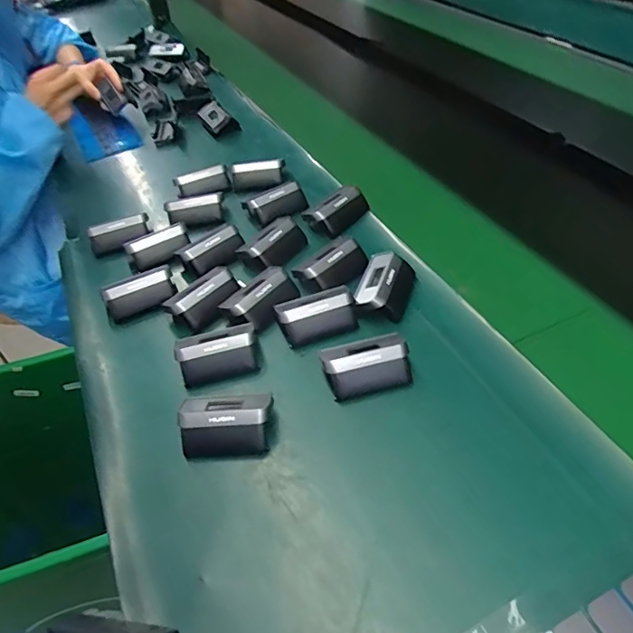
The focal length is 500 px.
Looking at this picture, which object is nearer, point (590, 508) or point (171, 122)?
point (590, 508)

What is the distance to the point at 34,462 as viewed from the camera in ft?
2.77

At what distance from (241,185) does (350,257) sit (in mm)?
237

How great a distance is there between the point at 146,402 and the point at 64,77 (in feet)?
1.93

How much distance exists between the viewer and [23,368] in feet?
2.29

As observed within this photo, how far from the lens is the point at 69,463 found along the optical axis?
2.853 ft

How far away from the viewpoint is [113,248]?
23.60 inches

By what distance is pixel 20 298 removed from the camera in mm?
906

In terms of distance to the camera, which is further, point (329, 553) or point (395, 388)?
point (395, 388)

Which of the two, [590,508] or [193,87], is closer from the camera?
[590,508]

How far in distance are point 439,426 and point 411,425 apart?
23 millimetres

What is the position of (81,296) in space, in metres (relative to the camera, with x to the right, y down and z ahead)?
(-0.252, -0.022, 0.540)

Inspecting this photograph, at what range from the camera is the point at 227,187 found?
2.227 ft

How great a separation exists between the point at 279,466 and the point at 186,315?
0.617 ft

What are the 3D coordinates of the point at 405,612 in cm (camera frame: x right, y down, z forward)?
(5.5, 18.3, 31.0)

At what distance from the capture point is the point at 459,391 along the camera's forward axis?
43.0 centimetres

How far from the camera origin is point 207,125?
82.9 centimetres

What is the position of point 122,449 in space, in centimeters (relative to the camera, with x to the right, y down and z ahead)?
(-16.0, 11.0, 41.4)

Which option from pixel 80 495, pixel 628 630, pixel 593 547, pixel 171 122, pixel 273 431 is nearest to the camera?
pixel 628 630

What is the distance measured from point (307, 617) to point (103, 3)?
1.83 m

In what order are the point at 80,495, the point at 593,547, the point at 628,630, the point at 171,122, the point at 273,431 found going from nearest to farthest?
the point at 628,630, the point at 593,547, the point at 273,431, the point at 171,122, the point at 80,495

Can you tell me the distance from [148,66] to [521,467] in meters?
1.01

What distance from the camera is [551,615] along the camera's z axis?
11.84 inches
